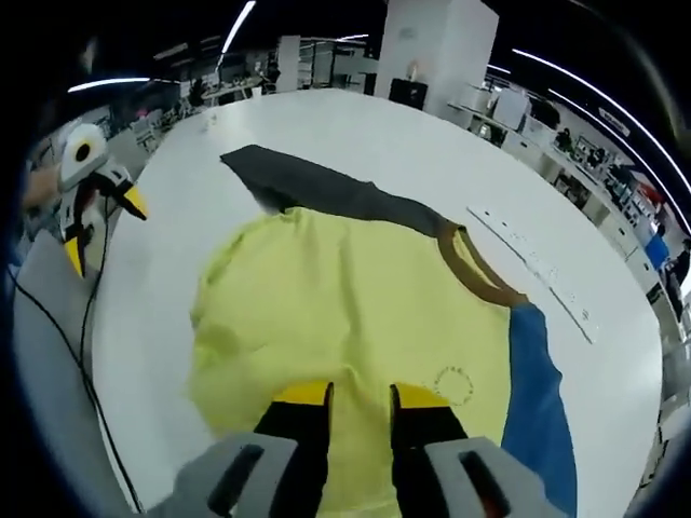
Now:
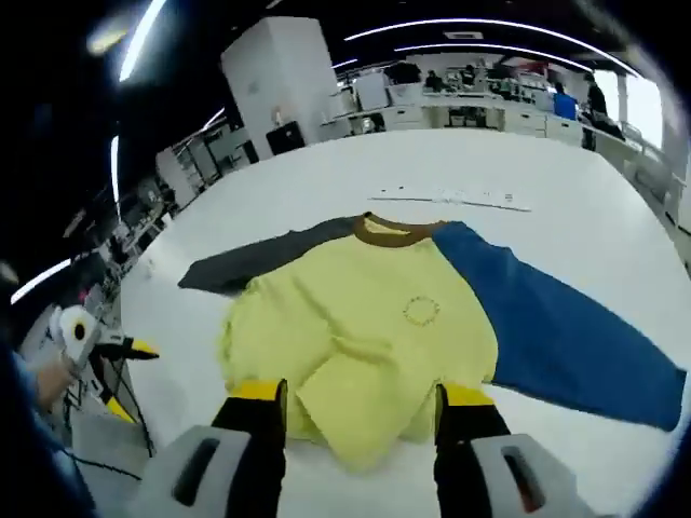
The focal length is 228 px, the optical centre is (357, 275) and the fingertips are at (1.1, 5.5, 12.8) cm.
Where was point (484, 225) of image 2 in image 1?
[553, 331]
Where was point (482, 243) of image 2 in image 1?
[545, 352]
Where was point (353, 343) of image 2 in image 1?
[366, 388]
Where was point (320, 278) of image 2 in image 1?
[372, 266]
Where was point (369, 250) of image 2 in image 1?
[443, 273]
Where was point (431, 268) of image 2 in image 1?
[489, 345]
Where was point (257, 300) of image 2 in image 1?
[288, 234]
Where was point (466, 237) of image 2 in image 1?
[537, 335]
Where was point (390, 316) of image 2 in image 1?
[419, 373]
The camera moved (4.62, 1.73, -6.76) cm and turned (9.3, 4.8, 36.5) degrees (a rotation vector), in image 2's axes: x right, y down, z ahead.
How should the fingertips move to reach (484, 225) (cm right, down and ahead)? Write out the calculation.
Same point in image 1: (553, 331)
Lens distortion: too large to triangulate
Depth by eye ≈ 28.0 cm
Right of the camera ≈ 17.9 cm
Down from the camera ≈ -7.1 cm
From the fingertips = (right, down, depth) − fingertips = (17.9, -7.1, 28.0) − (1.1, 5.5, 12.8) = (16.8, -12.6, 15.2) cm
Would closing now pinch that exact spot? no
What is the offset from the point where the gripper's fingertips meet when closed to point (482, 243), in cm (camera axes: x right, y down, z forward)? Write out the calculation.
Same point in image 1: (545, 352)
Lens distortion: too large to triangulate
Depth by eye ≈ 24.7 cm
Right of the camera ≈ 15.2 cm
Down from the camera ≈ -3.9 cm
From the fingertips = (right, down, depth) − fingertips = (15.2, -3.9, 24.7) − (1.1, 5.5, 12.8) = (14.1, -9.4, 11.9) cm
Would closing now pinch that exact spot? no
